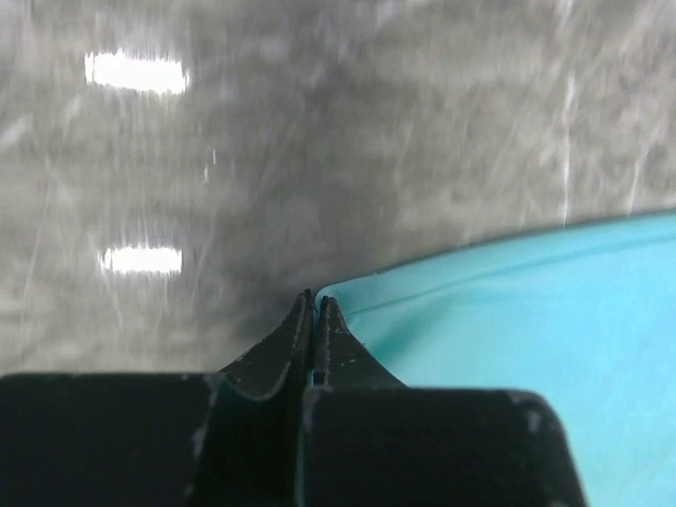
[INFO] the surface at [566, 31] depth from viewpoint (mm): 139
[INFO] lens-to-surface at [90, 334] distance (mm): 142
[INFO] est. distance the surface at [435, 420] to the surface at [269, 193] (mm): 115
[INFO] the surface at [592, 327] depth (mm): 199
